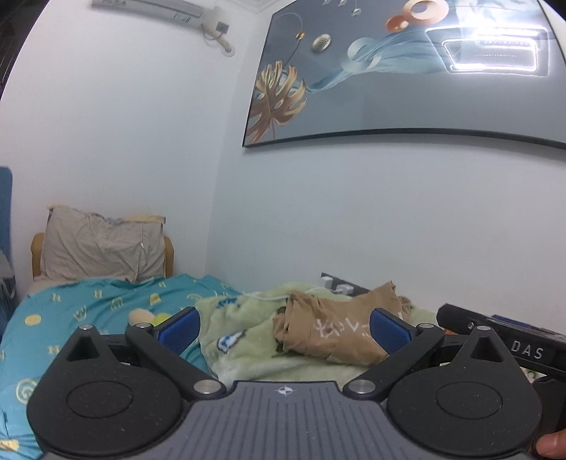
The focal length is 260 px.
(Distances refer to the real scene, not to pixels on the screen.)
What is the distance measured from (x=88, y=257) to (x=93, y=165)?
0.516 metres

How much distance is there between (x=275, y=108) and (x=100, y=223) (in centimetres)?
104.0

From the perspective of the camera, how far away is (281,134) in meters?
1.096

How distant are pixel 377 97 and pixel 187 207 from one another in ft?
4.020

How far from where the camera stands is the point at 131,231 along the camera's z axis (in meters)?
1.211

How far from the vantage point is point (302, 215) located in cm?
103.8

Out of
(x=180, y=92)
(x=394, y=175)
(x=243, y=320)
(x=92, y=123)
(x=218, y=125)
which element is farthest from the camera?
(x=218, y=125)

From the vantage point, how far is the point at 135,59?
1091 millimetres

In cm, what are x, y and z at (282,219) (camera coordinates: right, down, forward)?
(-0.6, -11.4, 112.3)

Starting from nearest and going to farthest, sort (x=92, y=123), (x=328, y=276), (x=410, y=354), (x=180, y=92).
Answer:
(x=410, y=354) → (x=328, y=276) → (x=92, y=123) → (x=180, y=92)

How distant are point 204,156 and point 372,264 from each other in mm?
1231

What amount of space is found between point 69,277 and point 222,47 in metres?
1.683

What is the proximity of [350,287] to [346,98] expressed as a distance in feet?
2.156

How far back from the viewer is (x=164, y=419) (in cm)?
4.5

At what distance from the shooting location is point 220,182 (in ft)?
5.140

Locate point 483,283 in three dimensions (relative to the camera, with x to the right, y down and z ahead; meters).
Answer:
(0.505, 0.094, 0.529)

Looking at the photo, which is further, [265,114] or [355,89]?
[265,114]

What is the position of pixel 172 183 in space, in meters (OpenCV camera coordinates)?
(-0.662, -0.370, 1.441)

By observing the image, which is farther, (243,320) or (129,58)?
(129,58)

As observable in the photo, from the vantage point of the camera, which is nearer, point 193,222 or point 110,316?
point 110,316

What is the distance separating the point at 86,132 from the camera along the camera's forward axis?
104.6 centimetres

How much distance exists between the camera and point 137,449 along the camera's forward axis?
3.5cm

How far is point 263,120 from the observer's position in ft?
3.935
